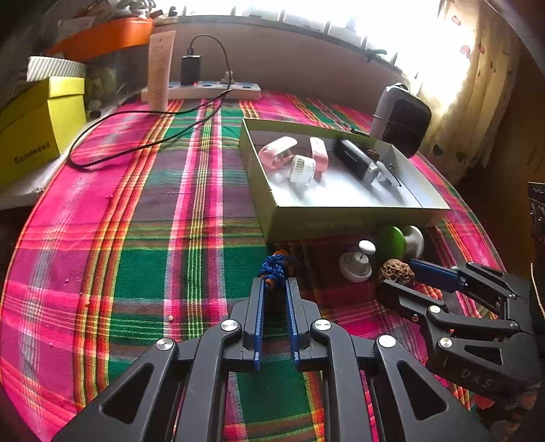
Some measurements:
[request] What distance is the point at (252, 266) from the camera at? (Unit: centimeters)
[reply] ~13.8 centimeters
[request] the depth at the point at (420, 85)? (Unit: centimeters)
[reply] ~48.1 centimeters
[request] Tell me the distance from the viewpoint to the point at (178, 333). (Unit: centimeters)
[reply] ~10.0 centimeters
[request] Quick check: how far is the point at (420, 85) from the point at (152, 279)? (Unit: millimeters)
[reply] ~916 millimeters
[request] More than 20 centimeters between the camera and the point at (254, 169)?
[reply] no
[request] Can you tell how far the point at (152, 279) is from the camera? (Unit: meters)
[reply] ~0.116 meters
